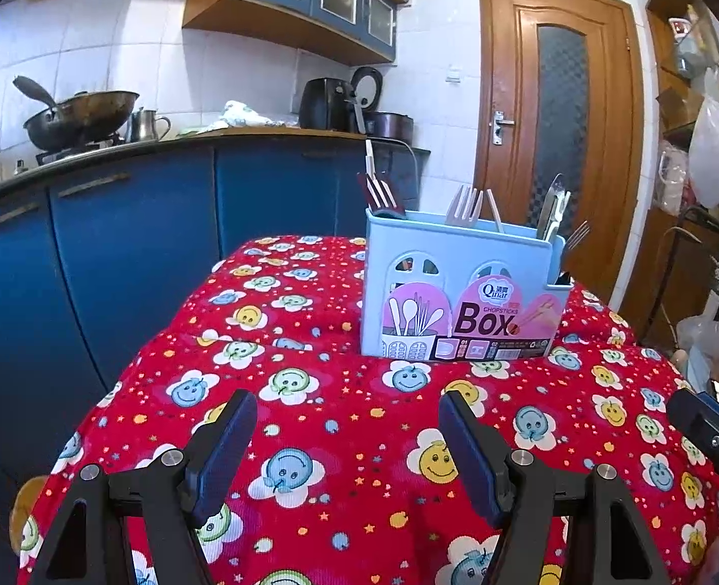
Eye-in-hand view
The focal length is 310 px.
Q: Which of these is closer to the viewer: pixel column 474, row 148 or pixel column 141, row 178?
A) pixel column 141, row 178
B) pixel column 474, row 148
A: A
Q: Could you estimate how far pixel column 271, row 412 is from the camera?
A) 33 cm
B) 18 cm
C) 61 cm
A: B
Q: How far is pixel column 550, row 140 from where the picture was taken?
A) 117 cm
B) 216 cm
A: A
Q: I need to know: is pixel column 428, row 104 over 70 cm from the camera?
A) No
B) Yes
A: B
Q: Is pixel column 603, row 213 nearer the camera than pixel column 441, row 453 is?
A) No
B) Yes
A: A
Q: What's the 3D distance pixel column 271, row 412 to pixel column 603, row 213?
A) 164 cm
B) 323 cm
A: A
Q: How far would I have to move to get from pixel column 141, row 178 to pixel column 550, row 140 in a straight line?
A) 110 cm
B) 160 cm
C) 233 cm
D) 75 cm
A: B
